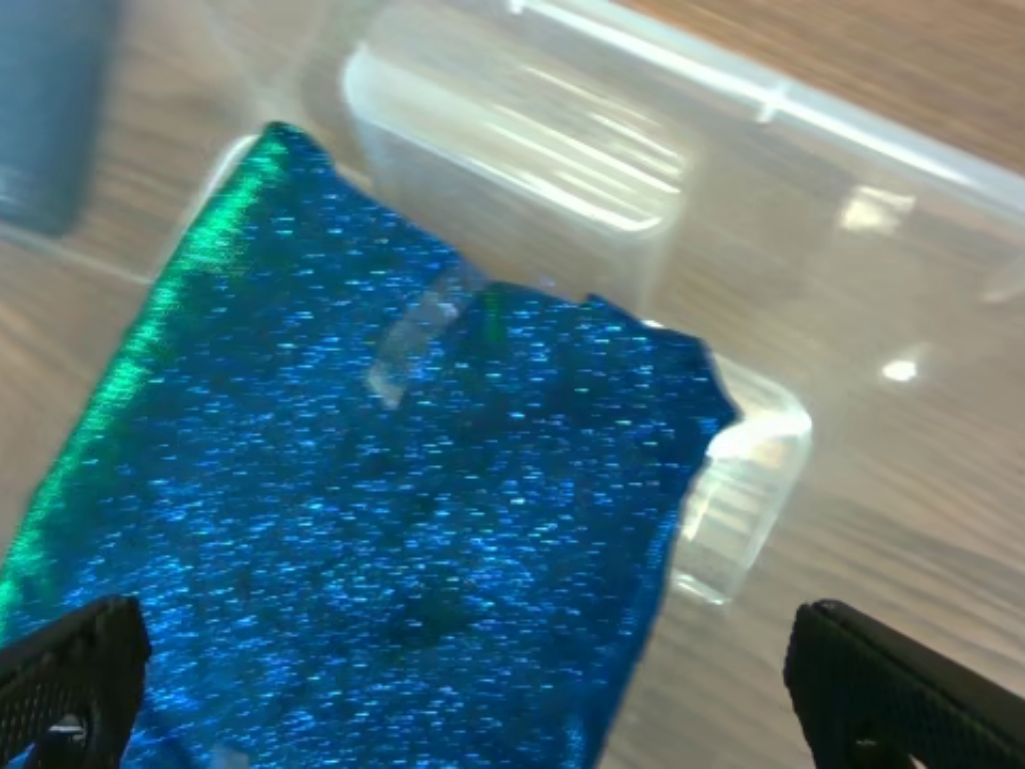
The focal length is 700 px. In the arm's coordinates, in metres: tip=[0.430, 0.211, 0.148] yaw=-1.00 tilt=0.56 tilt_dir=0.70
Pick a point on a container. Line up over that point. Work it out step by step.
Container: pixel (915, 295)
Where the gripper would land: (494, 553)
Offset right in the image: about 0.146 m
Offset up in the image: about 0.083 m
Image right, in the arm's axes = (cos(yaw), sin(yaw)) = (cos(-1.00), sin(-1.00)) = (0.540, -0.841)
Image up, in the arm's axes = (-sin(yaw), cos(yaw)) = (0.841, 0.540)
Move = offset right * image right + offset up * image up = 0.146 * (0.540, -0.841) + 0.083 * (0.841, 0.540) = (0.149, -0.078) m
New position = tip + move = (0.430, 0.211) + (0.149, -0.078) = (0.579, 0.133) m
Distance to move = sqrt(0.149^2 + (-0.078)^2) = 0.168 m
Already lined up (within 0.02 m)? 0.168 >= 0.02, so no
